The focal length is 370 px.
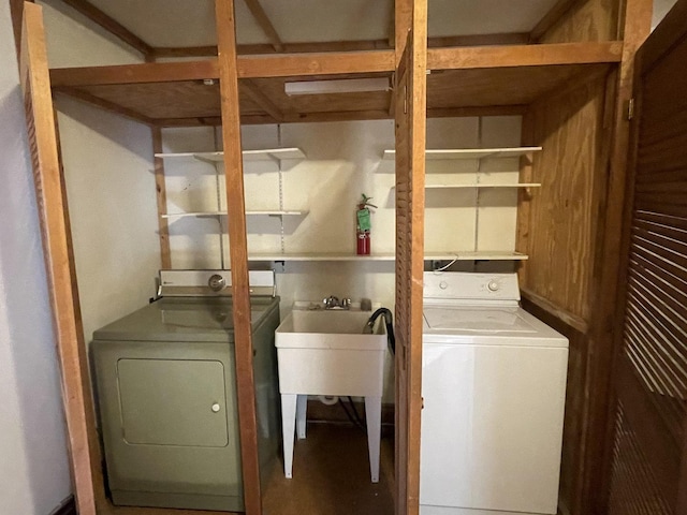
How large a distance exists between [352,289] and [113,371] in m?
1.34

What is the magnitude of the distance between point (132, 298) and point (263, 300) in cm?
74

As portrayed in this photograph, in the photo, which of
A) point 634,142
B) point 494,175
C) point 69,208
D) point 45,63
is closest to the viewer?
point 45,63

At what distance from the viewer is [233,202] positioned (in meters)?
1.42

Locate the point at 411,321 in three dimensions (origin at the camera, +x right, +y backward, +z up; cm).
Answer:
(20, -106, -18)

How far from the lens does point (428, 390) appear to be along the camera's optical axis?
62.7 inches

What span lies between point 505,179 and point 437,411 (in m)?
1.39

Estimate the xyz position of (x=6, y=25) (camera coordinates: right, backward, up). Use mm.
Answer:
(-1301, -1425, 899)

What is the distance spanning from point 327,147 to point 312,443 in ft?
6.04

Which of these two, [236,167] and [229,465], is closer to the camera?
[236,167]

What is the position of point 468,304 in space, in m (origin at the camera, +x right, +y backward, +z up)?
(0.70, -2.06, -0.26)

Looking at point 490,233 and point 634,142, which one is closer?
point 634,142

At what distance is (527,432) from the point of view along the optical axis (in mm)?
1581

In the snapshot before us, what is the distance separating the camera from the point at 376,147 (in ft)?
7.33

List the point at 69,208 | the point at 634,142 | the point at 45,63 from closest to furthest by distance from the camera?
the point at 45,63 < the point at 634,142 < the point at 69,208

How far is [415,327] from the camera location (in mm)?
1064

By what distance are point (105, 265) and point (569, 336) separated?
7.66ft

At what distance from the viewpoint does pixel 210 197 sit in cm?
234

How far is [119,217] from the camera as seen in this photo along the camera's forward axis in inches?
79.7

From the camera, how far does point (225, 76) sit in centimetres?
138

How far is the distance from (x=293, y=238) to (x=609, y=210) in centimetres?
164

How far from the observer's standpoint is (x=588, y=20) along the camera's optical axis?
1569mm
